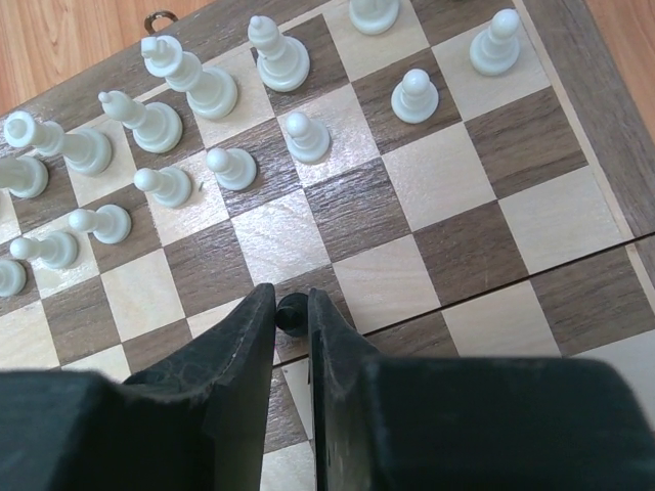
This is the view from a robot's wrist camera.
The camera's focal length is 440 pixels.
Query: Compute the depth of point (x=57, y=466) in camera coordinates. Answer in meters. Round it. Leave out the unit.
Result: 0.03
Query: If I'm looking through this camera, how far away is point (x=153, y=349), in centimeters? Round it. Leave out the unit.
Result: 17
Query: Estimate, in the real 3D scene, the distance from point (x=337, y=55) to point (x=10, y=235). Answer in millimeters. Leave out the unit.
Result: 158
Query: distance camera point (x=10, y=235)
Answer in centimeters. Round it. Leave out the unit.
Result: 18
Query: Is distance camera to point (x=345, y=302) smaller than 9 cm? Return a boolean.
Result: False
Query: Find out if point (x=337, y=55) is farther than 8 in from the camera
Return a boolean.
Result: False
